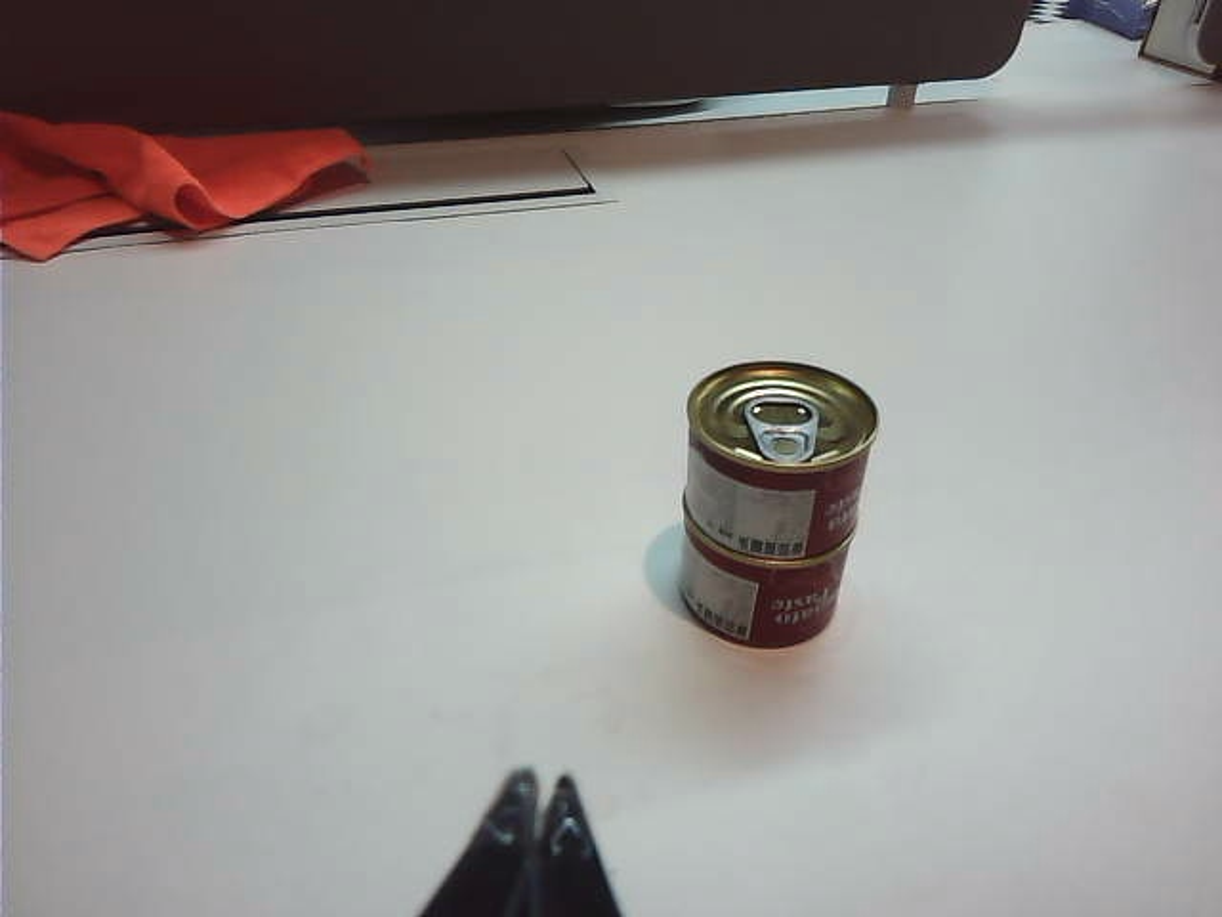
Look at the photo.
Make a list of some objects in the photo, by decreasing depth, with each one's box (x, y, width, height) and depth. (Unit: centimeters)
1. dark brown panel: [0, 0, 1029, 130], 61.1 cm
2. red cloth: [0, 113, 367, 147], 56.7 cm
3. small red tin can: [680, 508, 172, 140], 26.4 cm
4. small red tin can: [685, 363, 193, 197], 23.3 cm

